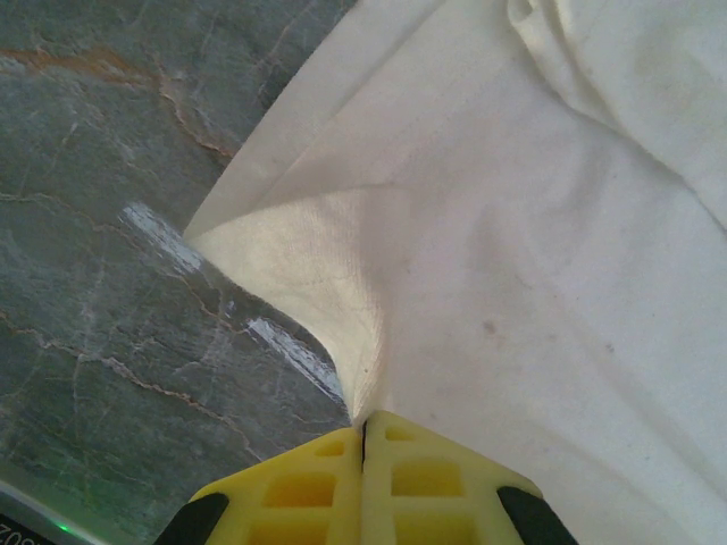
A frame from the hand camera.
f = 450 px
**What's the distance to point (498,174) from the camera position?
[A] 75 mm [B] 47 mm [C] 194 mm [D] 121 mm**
D

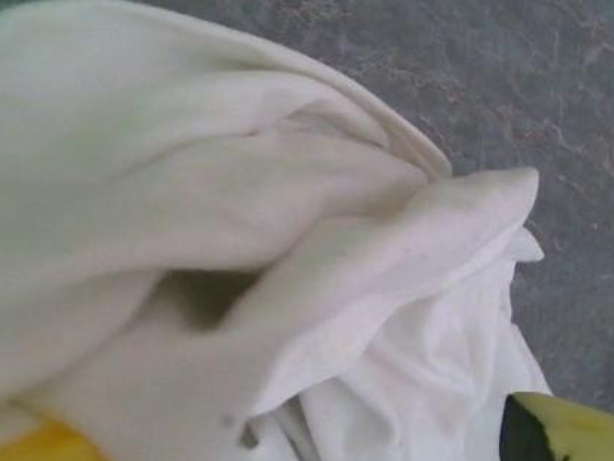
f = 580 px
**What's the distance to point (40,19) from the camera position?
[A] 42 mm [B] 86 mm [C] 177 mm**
C

